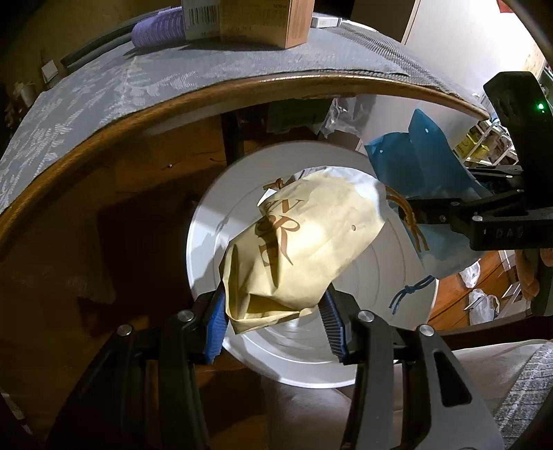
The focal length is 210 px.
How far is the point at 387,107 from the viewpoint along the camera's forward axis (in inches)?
19.58

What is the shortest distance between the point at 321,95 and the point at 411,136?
0.077 meters

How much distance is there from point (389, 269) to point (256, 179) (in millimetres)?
219

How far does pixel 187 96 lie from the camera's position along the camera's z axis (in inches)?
3.02

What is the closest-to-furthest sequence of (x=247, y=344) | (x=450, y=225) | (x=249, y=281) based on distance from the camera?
(x=249, y=281), (x=450, y=225), (x=247, y=344)

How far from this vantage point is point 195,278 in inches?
6.91

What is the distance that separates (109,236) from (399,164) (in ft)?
3.833

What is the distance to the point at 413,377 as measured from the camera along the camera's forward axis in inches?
1.86

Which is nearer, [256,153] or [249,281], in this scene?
[249,281]

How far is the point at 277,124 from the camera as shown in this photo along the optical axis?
0.203m

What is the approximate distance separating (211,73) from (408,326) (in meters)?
0.276

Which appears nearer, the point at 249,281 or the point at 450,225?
the point at 249,281

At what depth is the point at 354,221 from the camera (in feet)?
0.333

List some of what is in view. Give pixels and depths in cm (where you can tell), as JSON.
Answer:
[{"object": "purple roll", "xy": [157, 29]}, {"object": "crumpled cream paper bag", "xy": [296, 249], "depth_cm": 8.5}, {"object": "blue bag", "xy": [422, 162], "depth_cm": 12.1}, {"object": "open white trash bin", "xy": [206, 222], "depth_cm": 20.8}]

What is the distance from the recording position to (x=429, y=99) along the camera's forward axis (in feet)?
0.439

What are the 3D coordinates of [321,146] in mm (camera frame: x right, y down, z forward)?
(58, -99, 249)

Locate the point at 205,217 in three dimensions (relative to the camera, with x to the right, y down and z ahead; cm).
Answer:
(-7.0, -0.8, 20.6)

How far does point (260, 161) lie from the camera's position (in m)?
0.246
